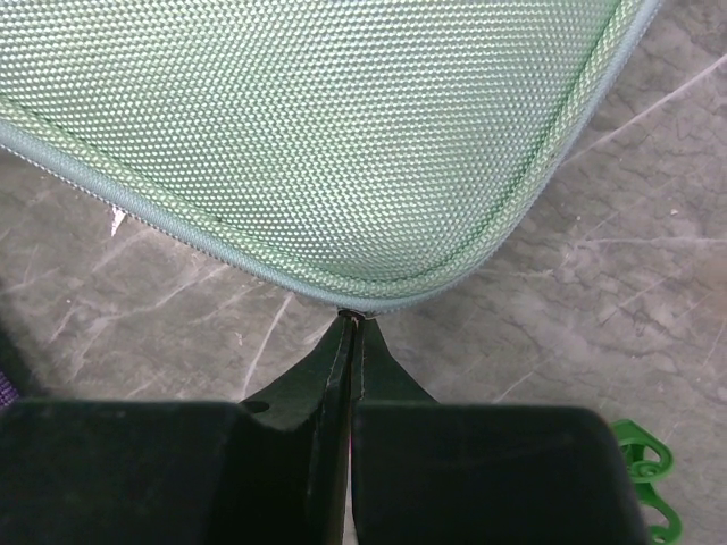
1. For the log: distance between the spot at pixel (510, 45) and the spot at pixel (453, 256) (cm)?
4.9 cm
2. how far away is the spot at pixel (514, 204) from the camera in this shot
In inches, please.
4.1 in
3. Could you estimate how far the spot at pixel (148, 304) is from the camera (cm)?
19.8 cm
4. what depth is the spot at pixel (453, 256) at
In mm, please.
107 mm
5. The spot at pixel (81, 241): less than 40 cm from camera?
yes
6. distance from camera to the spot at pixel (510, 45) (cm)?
10.0 cm
